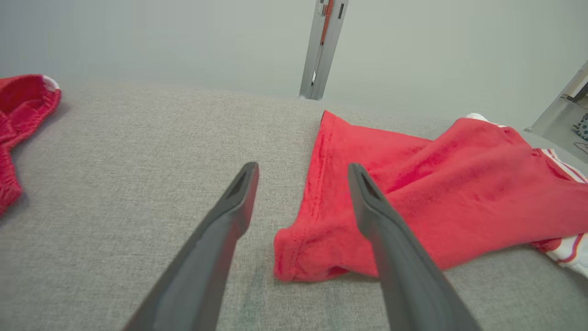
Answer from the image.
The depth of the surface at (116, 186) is 18.1 cm.
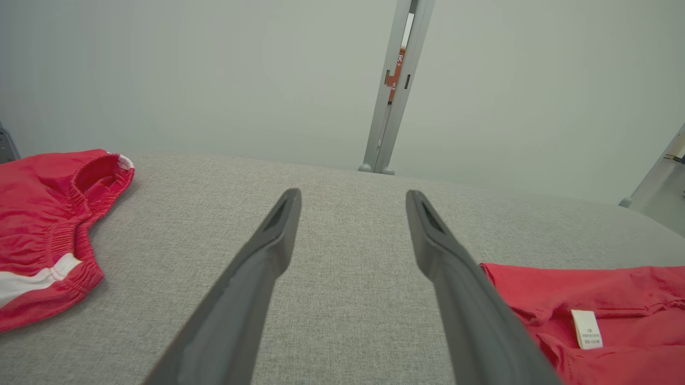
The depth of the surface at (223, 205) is 29.5 cm.
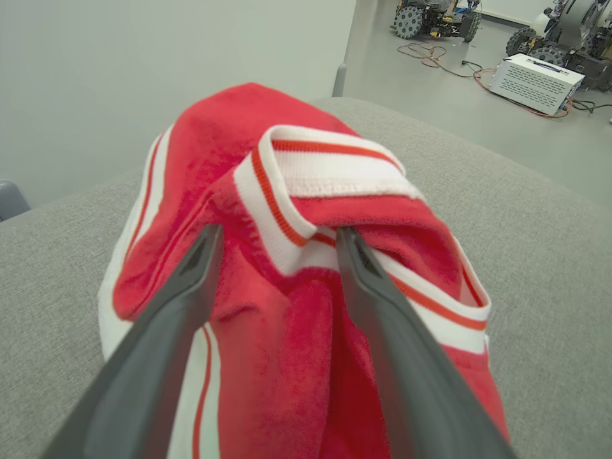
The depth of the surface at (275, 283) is 10.5 cm.
